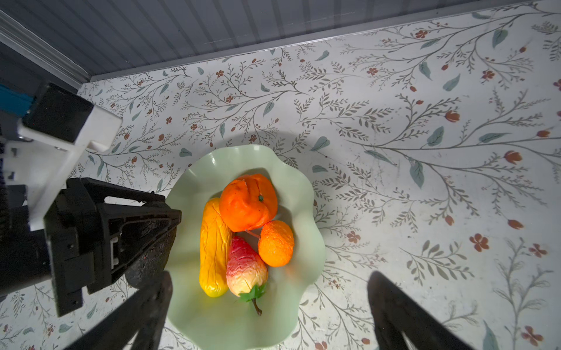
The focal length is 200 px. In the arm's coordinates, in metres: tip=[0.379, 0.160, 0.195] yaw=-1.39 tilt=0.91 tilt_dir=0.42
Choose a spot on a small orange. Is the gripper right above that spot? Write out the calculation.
Small orange: at (275, 246)
Where the gripper would land: (305, 270)
Error right in the image ≈ -0.032 m
Error up in the image ≈ 0.024 m
Image right, in the arm's axes = (cos(yaw), sin(yaw)) = (cos(-1.39), sin(-1.39)) = (0.180, -0.984)
Image up, in the arm's axes = (-sin(yaw), cos(yaw)) = (0.984, 0.180)
Move = error right * image right + error up * image up = -0.032 * (0.180, -0.984) + 0.024 * (0.984, 0.180) = (0.018, 0.036) m
New position = tip + move = (0.379, 0.160) + (0.018, 0.036) = (0.397, 0.196) m
Distance to move = sqrt(0.018^2 + 0.036^2) = 0.040 m
Lined up (within 0.02 m)? 0.040 >= 0.02, so no
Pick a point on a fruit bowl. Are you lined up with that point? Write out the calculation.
Fruit bowl: at (221, 322)
Where the gripper would land: (305, 270)
Error right in the image ≈ -0.111 m
Error up in the image ≈ -0.055 m
Image right, in the arm's axes = (cos(yaw), sin(yaw)) = (cos(-1.39), sin(-1.39)) = (0.180, -0.984)
Image up, in the arm's axes = (-sin(yaw), cos(yaw)) = (0.984, 0.180)
Move = error right * image right + error up * image up = -0.111 * (0.180, -0.984) + (-0.055) * (0.984, 0.180) = (-0.074, 0.099) m
New position = tip + move = (0.379, 0.160) + (-0.074, 0.099) = (0.305, 0.259) m
Distance to move = sqrt((-0.074)^2 + 0.099^2) = 0.124 m
Lined up (within 0.02 m)? 0.124 >= 0.02, so no
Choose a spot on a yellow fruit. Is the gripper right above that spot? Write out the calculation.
Yellow fruit: at (217, 235)
Where the gripper would land: (305, 270)
Error right in the image ≈ -0.115 m
Error up in the image ≈ 0.040 m
Image right, in the arm's axes = (cos(yaw), sin(yaw)) = (cos(-1.39), sin(-1.39)) = (0.180, -0.984)
Image up, in the arm's axes = (-sin(yaw), cos(yaw)) = (0.984, 0.180)
Move = error right * image right + error up * image up = -0.115 * (0.180, -0.984) + 0.040 * (0.984, 0.180) = (0.019, 0.120) m
New position = tip + move = (0.379, 0.160) + (0.019, 0.120) = (0.398, 0.280) m
Distance to move = sqrt(0.019^2 + 0.120^2) = 0.121 m
Lined up (within 0.02 m)? 0.121 >= 0.02, so no
